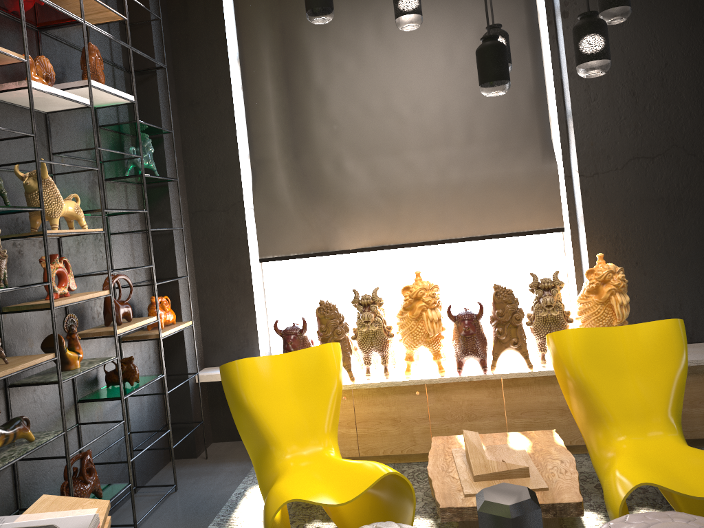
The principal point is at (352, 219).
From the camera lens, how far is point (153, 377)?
366 cm

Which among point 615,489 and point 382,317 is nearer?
point 615,489

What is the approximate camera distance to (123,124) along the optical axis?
12.3 ft

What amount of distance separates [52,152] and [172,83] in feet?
4.67

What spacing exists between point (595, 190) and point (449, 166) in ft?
3.19

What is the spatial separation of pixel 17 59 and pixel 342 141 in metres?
2.20

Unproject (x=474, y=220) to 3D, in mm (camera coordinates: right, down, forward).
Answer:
(855, 3, 4259)

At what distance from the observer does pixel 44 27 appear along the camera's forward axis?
129 inches

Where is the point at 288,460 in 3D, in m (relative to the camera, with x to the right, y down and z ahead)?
(-0.31, 1.17, 2.94)

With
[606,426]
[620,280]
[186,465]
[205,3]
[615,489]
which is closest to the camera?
[615,489]

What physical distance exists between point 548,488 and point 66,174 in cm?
292

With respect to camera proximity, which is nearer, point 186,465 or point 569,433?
point 569,433

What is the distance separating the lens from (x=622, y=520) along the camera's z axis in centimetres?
215

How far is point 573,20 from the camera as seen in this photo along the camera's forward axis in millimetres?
3951

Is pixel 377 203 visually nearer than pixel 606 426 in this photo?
No

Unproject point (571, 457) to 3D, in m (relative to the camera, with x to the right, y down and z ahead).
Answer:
(1.03, 1.11, 2.85)

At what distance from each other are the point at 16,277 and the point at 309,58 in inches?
95.9

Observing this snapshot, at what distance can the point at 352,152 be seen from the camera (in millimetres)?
4372

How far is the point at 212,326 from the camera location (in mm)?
4534

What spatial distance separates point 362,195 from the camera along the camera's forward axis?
14.3ft

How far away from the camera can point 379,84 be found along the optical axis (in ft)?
14.3

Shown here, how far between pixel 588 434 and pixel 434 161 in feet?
6.82

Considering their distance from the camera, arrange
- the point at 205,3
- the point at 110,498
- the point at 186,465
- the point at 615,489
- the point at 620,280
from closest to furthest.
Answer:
the point at 615,489 → the point at 110,498 → the point at 620,280 → the point at 186,465 → the point at 205,3
